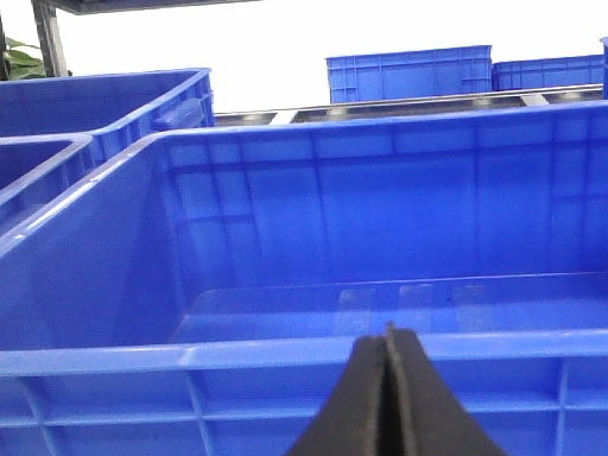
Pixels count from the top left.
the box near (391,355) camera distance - 0.101 m.
